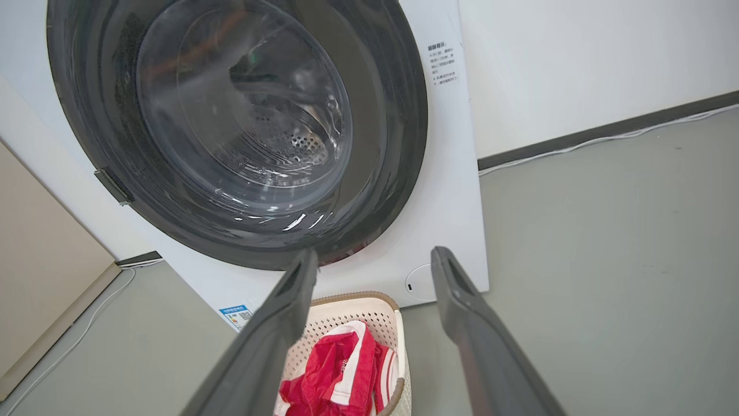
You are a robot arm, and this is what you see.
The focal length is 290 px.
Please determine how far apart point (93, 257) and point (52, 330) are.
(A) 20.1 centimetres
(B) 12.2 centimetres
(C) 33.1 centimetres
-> C
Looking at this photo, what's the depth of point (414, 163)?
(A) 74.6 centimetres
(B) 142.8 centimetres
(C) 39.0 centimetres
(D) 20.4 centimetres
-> C
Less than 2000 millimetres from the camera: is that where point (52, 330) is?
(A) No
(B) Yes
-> B
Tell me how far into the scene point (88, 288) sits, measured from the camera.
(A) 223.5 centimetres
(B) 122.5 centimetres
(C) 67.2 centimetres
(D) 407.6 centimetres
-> B
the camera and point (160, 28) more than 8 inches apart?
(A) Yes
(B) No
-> A
